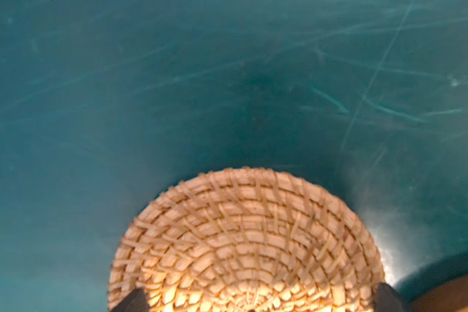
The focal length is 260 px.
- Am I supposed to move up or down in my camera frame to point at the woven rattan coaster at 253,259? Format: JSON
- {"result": "up"}
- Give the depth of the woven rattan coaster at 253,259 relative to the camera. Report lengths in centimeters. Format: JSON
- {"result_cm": 8.8}
